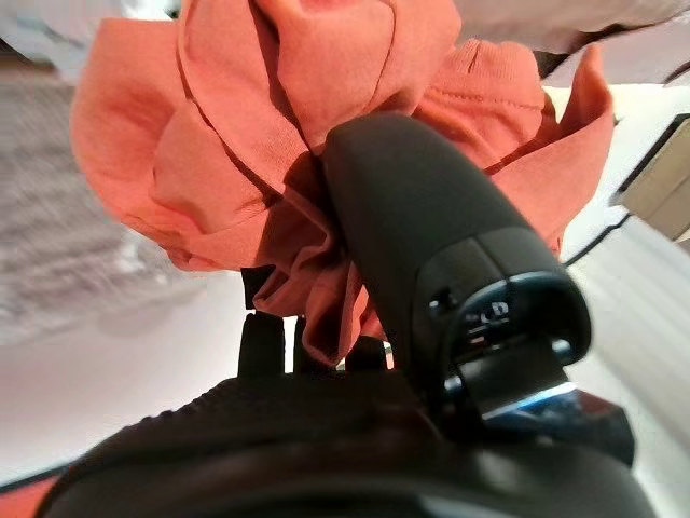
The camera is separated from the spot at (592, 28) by 49.7 centimetres.
